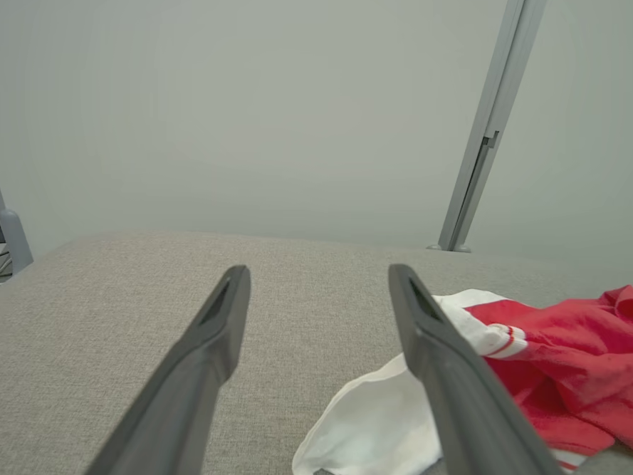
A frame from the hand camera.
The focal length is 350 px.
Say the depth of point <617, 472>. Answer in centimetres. Depth: 21.0 cm.
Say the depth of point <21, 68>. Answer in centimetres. Depth: 64.3 cm.
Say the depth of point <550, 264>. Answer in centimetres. Depth: 49.2 cm.
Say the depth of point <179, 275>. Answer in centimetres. Depth: 37.9 cm.
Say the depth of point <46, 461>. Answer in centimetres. Depth: 19.7 cm.
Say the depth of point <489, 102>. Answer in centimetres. Depth: 67.9 cm.
